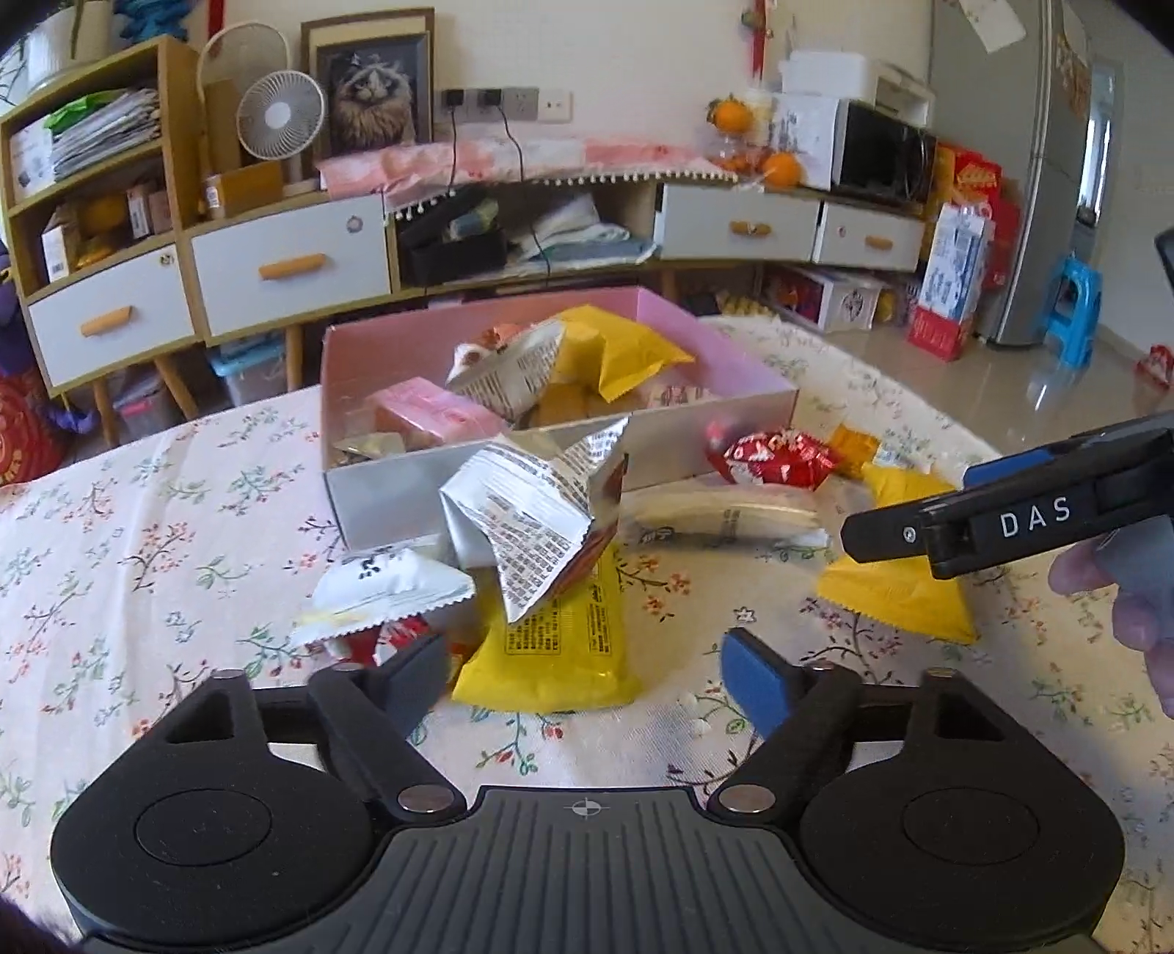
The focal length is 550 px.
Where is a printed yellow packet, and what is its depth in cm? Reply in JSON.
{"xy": [564, 657], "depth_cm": 17.6}
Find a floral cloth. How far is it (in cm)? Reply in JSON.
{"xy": [169, 558], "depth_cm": 23.4}
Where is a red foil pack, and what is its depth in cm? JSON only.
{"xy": [792, 459], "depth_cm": 26.7}
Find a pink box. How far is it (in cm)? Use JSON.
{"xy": [385, 501], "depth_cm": 23.0}
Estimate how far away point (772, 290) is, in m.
1.544
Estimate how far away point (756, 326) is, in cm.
50.4
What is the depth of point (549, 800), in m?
0.060
